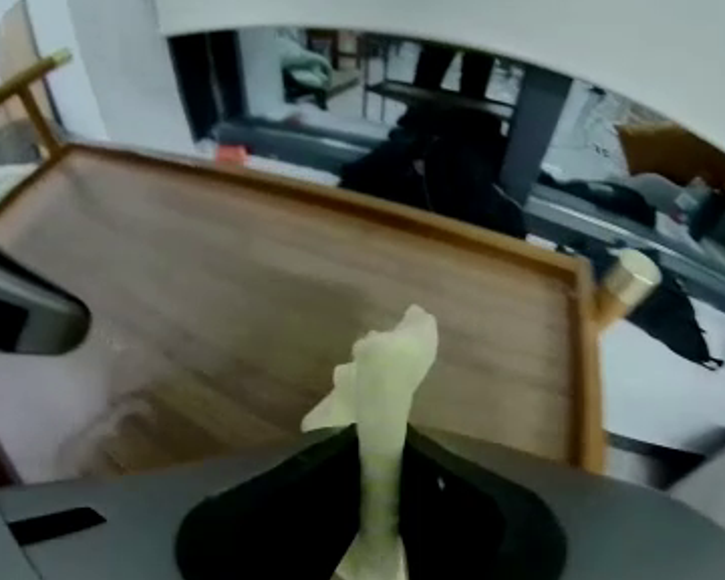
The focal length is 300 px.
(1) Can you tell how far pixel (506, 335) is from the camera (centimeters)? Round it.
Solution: 16 cm
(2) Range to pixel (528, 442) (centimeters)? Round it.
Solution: 12 cm
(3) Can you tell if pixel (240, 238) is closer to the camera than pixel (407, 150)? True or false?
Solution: True
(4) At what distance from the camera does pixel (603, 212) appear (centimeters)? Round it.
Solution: 64 cm
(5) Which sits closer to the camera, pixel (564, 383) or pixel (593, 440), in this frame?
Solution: Pixel (593, 440)
